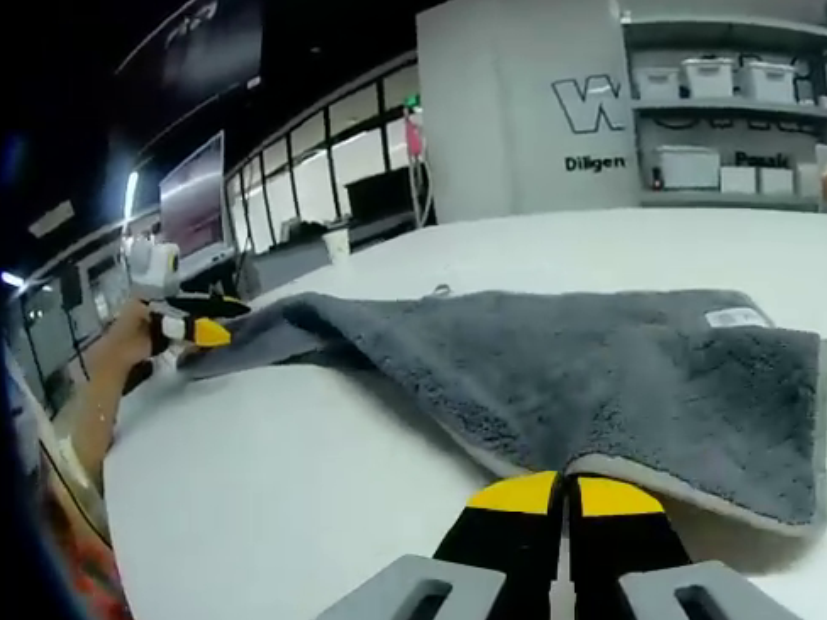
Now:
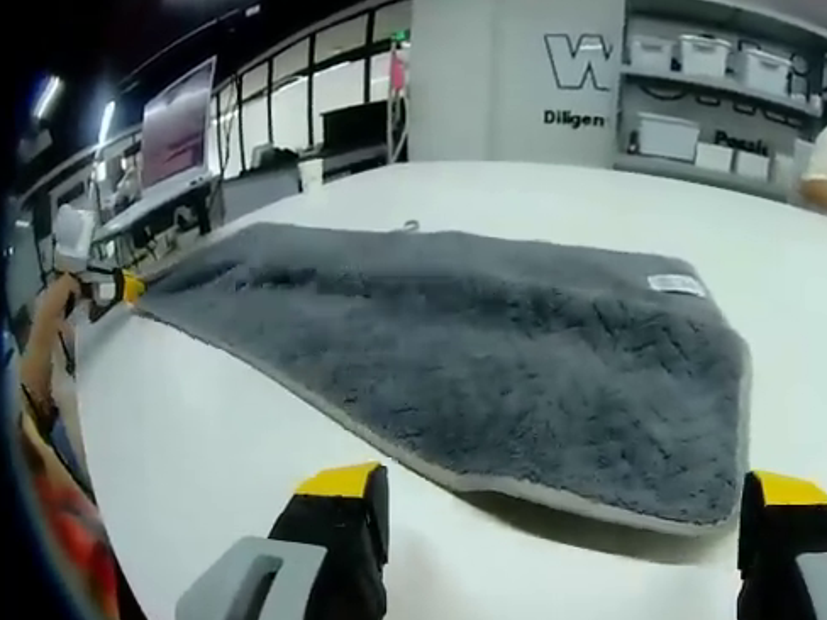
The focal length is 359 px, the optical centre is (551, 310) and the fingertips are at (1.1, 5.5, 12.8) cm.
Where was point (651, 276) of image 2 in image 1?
[709, 314]
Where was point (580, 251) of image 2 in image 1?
[629, 298]
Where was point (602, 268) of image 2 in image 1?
[657, 312]
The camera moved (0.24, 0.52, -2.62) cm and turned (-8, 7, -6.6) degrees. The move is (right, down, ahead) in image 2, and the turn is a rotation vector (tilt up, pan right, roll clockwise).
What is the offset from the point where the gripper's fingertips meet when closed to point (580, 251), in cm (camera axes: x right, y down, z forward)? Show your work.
Match in image 1: (629, 298)
Lens distortion: small
With the camera's turn undone = (629, 298) rotated by (8, -7, 6.6) degrees = (588, 255)
Parallax in x = 588 − 580 = 8 px, too small to triangulate
Estimated depth ≈ 34.5 cm
Right of the camera = (x − centre x) × depth ÷ focal length = (580 − 551) × 34.5 ÷ 359 = 2.8 cm
Down from the camera = (y − centre y) × depth ÷ focal length = (251 − 310) × 34.5 ÷ 359 = -5.7 cm
From the fingertips = (right, down, depth) − fingertips = (2.8, -5.7, 34.5) − (1.1, 5.5, 12.8) = (1.7, -11.2, 21.7) cm
Between the fingers? no
